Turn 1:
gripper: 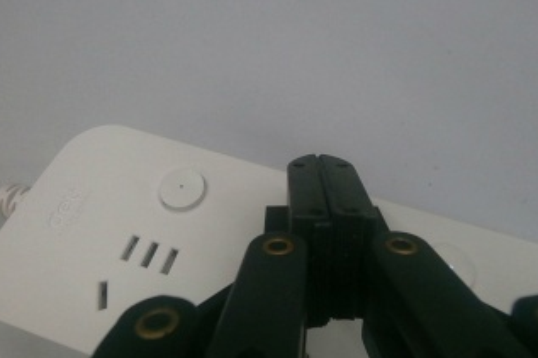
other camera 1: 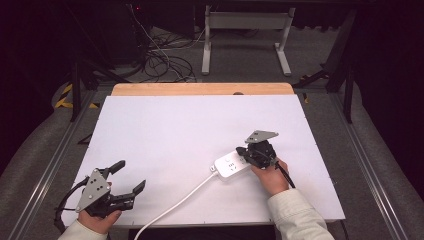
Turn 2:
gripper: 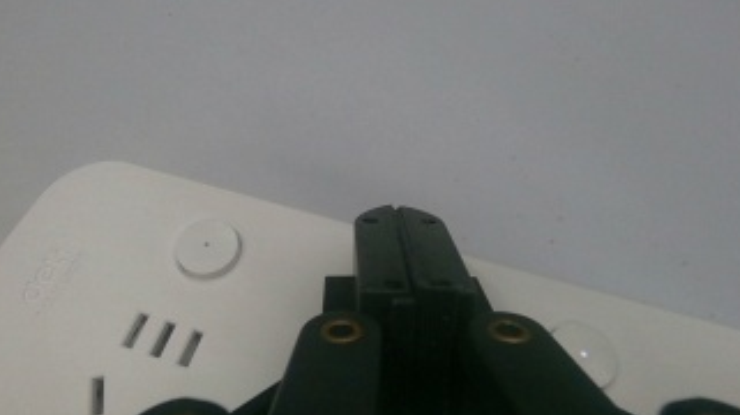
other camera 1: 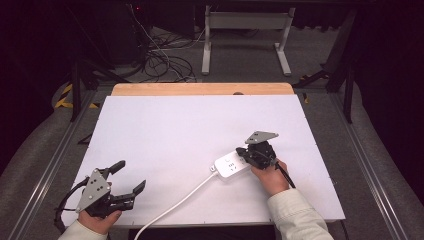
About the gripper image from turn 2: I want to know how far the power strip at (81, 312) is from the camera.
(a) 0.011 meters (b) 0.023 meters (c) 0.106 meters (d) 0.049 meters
c
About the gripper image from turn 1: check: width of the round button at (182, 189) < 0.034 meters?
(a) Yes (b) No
a
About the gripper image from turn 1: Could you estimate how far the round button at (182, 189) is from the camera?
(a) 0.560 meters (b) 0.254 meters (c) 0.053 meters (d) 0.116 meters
d
